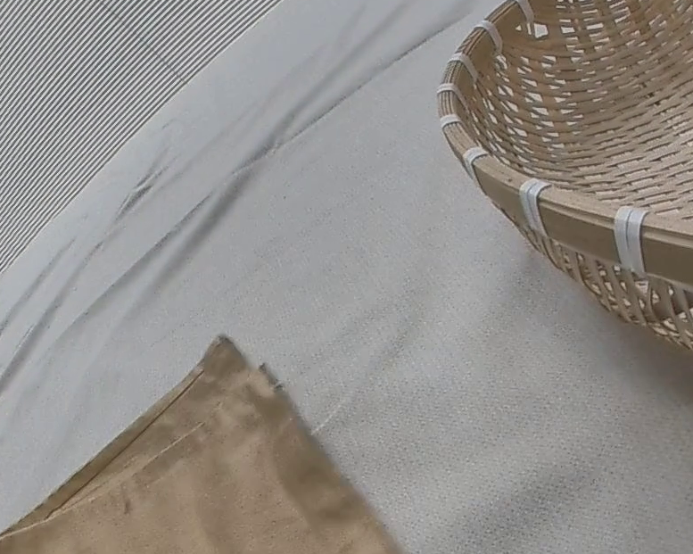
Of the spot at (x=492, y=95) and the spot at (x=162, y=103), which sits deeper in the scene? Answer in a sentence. The spot at (x=162, y=103) sits farther back.
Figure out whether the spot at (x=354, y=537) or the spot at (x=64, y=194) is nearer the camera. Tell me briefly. The spot at (x=354, y=537), by the look of it.
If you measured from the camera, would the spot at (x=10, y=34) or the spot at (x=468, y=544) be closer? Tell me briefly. Looks like the spot at (x=468, y=544).
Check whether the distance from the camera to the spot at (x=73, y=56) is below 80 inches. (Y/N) Y
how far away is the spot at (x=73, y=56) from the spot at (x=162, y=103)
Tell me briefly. Around 9.8 inches, point to point.
